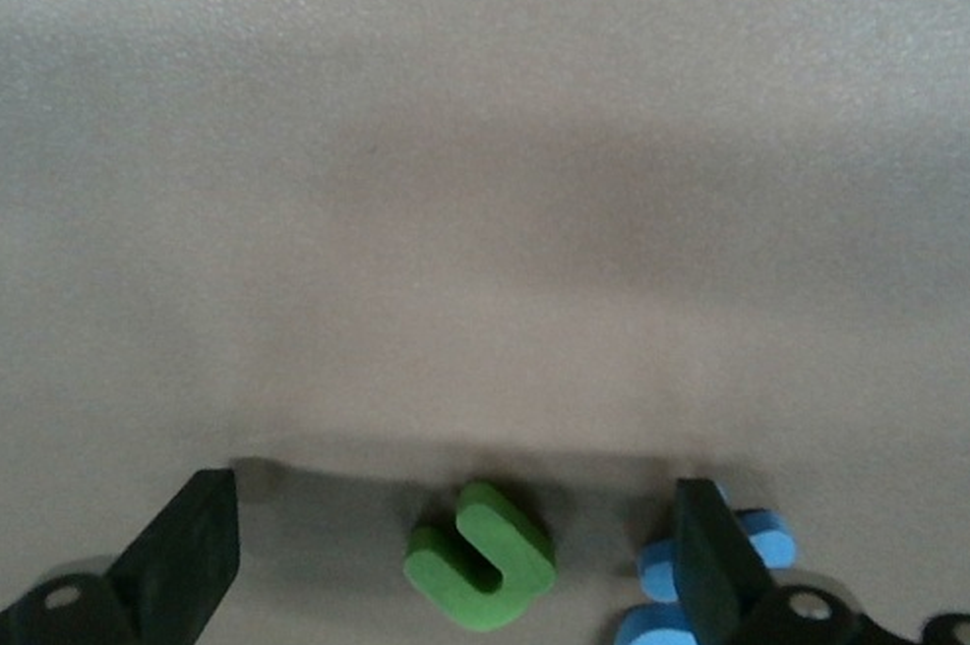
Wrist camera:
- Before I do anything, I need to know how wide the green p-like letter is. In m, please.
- Something like 0.024 metres.
